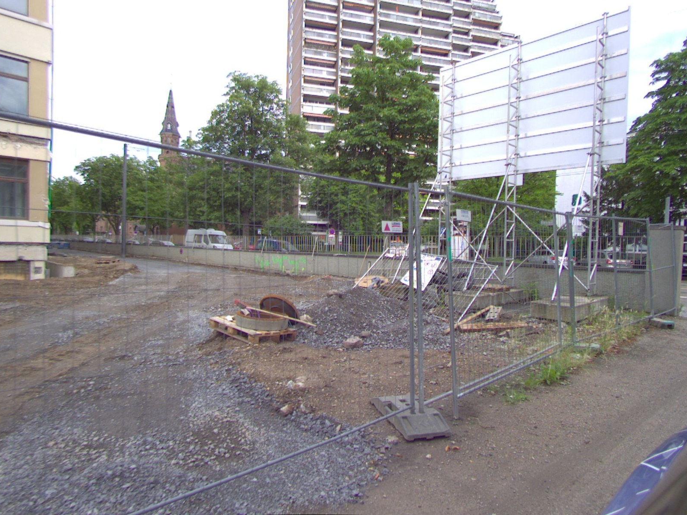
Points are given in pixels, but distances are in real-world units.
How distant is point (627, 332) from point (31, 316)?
1061 centimetres

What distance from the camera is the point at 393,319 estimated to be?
8.25 metres

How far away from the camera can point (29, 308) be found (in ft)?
28.1

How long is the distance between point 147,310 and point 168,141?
7.90 metres

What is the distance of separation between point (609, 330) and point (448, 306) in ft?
10.9

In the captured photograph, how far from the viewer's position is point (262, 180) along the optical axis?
102 feet

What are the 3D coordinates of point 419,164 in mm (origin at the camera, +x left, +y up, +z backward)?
(-3317, 3957, -18970)

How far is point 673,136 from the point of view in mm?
27872

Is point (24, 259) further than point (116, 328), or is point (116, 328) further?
point (24, 259)

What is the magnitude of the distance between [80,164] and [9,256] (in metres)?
40.2

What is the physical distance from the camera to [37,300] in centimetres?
991

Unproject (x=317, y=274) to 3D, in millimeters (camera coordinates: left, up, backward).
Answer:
(1123, -722, -18439)

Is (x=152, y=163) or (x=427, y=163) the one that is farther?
(x=152, y=163)

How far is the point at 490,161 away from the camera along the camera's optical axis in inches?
498

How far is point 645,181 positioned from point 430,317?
24870 mm

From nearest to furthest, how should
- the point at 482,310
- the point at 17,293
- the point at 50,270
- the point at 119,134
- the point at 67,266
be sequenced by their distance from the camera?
the point at 119,134
the point at 482,310
the point at 17,293
the point at 67,266
the point at 50,270

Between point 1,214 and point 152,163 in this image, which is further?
point 152,163

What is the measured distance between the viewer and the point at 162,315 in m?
8.36

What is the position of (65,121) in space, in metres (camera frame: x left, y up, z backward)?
(1.18, 0.56, -1.73)

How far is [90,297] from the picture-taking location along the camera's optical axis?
411 inches

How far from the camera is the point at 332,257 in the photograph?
17820 millimetres

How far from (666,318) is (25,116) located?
11.1 meters

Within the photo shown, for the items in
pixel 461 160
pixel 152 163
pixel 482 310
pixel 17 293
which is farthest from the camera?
pixel 152 163
